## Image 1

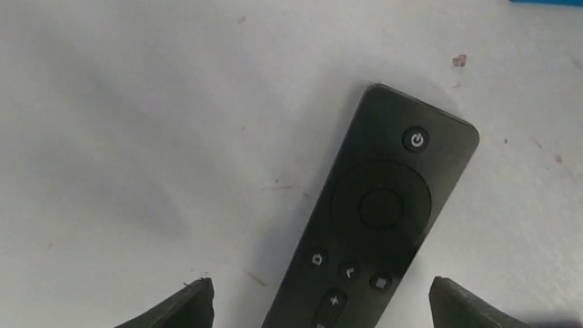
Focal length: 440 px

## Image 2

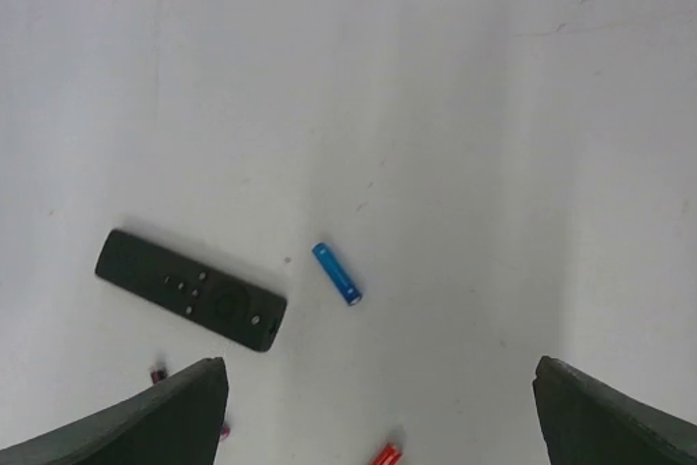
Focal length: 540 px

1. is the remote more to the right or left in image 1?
right
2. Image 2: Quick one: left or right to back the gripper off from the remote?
right
